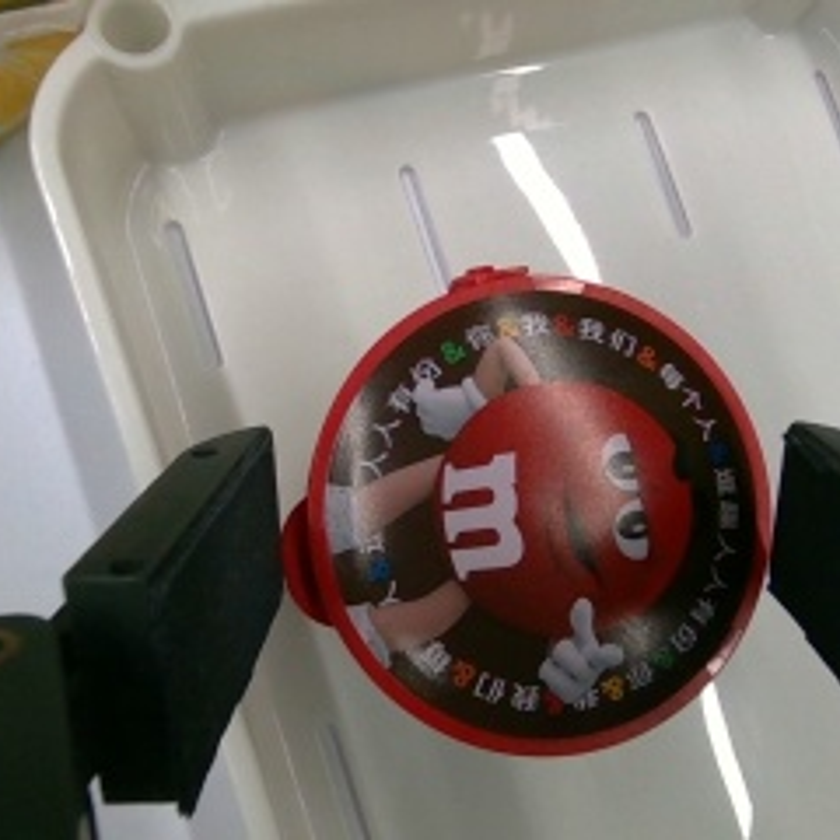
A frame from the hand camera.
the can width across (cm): 5.5
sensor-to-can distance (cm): 9.2
